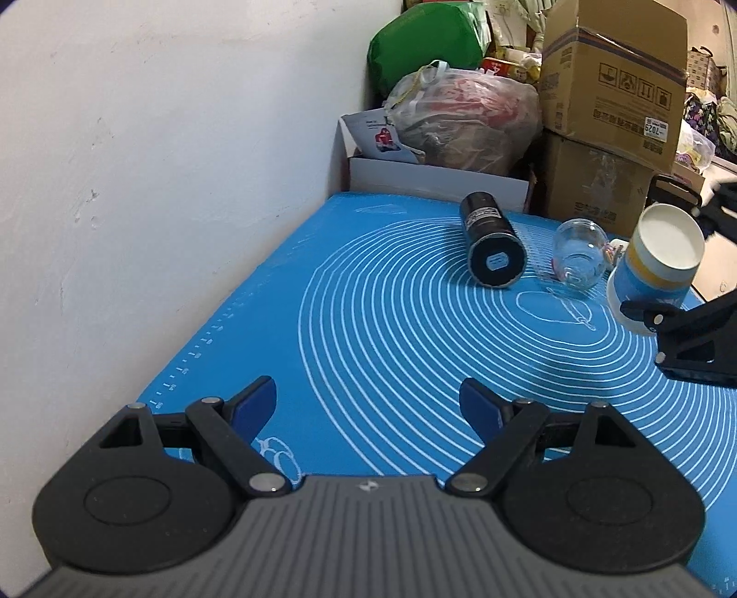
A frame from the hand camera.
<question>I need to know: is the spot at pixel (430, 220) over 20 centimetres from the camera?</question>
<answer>Yes.</answer>
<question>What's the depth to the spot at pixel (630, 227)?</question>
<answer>Looks like 60.3 centimetres.</answer>
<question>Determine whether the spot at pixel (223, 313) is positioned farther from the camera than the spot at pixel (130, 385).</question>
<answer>Yes.</answer>
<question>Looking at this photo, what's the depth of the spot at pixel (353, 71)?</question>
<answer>Close to 63.3 centimetres.</answer>
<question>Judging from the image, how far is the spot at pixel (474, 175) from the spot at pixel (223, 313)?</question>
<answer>It comes to 51.0 centimetres.</answer>
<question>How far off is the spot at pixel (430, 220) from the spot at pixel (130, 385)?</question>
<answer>roughly 47.4 centimetres</answer>
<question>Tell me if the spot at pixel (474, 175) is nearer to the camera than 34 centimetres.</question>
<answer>No.</answer>
